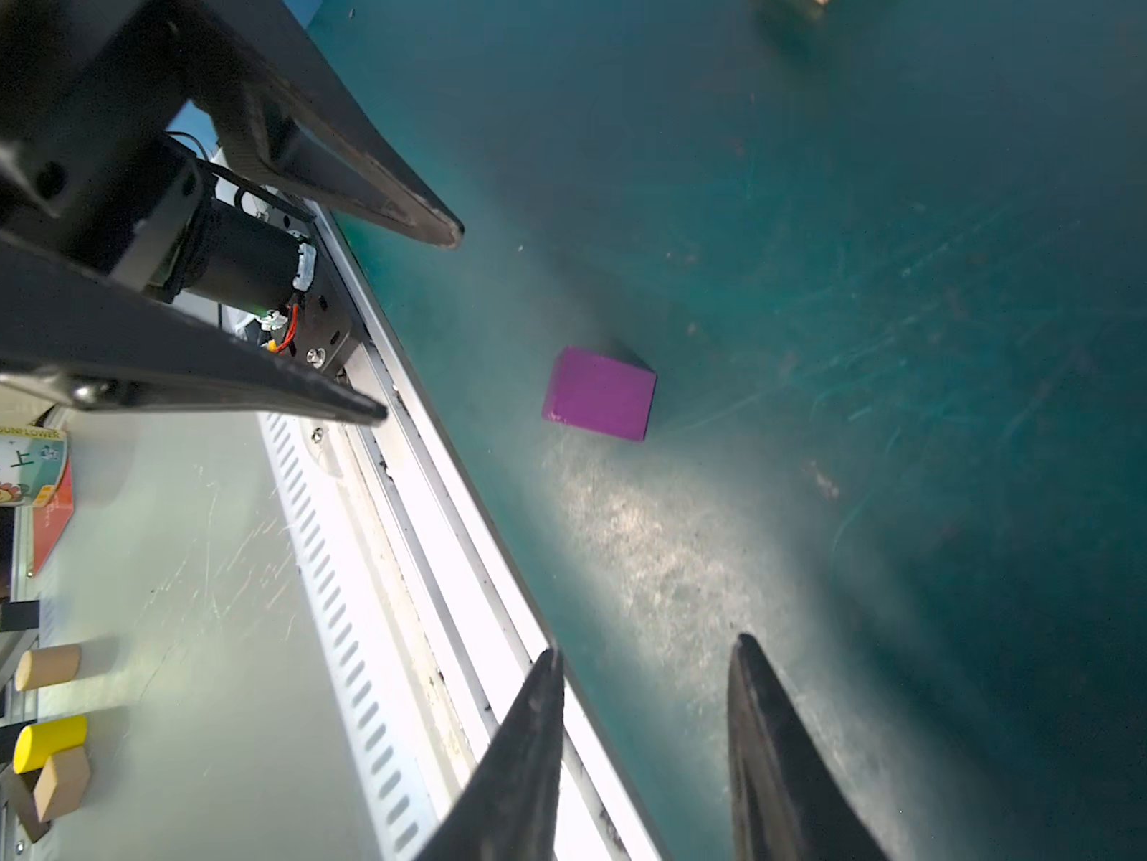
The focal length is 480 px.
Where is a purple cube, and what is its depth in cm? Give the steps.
Pixel: (598, 393)
Opposite edges: (550, 381), (651, 405)
Size in the image = sqrt((651 - 550)**2 + (405 - 381)**2) = 104 px
Real size ~ 4.4 cm
Depth = focal length * real size / size in the image = 480 * 4.4 / 104 = 20.3 cm
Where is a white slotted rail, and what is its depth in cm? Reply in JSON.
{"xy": [411, 522], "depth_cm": 27.1}
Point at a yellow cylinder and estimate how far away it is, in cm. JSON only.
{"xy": [49, 741], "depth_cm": 37.7}
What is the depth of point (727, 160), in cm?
21.8
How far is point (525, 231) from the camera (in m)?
0.273
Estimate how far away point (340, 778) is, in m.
0.247
